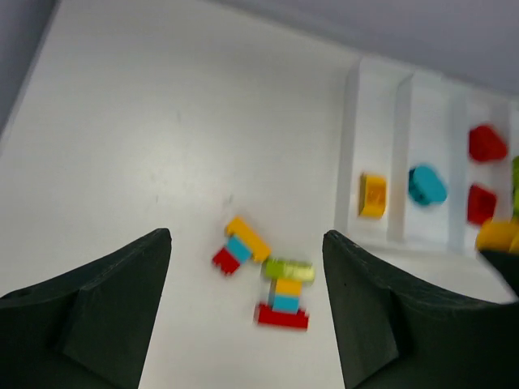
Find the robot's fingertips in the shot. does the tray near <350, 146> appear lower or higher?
The tray near <350, 146> is higher in the shot.
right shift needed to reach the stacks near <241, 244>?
No
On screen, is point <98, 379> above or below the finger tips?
Point <98, 379> appears below the finger tips in the camera image.
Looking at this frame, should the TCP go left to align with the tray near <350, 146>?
No
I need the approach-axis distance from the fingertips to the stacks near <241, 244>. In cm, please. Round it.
12 centimetres from the fingertips.
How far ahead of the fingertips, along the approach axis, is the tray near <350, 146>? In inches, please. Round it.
11 inches.
